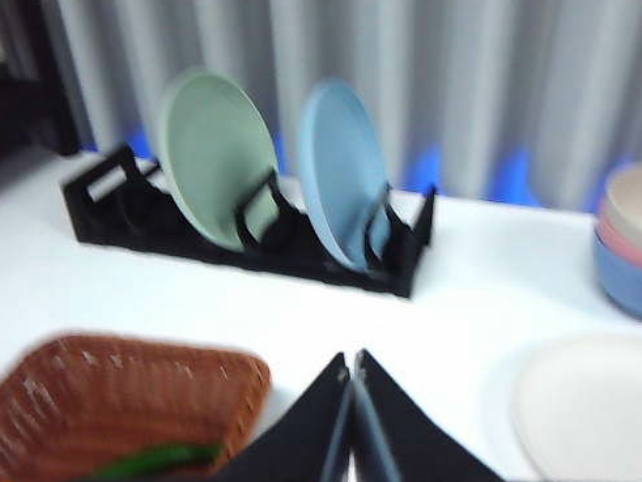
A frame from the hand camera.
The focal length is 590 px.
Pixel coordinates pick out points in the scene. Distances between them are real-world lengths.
dist the spot at x=84, y=337 to the spot at x=428, y=13 ... 50.5 centimeters
real distance the spot at x=293, y=268 to the basket at x=93, y=400 ... 24.5 centimeters
line length the spot at x=127, y=466 to the spot at x=215, y=355 ... 9.6 centimeters
distance the spot at x=250, y=379 to the spot at x=284, y=45 ... 43.7 centimeters
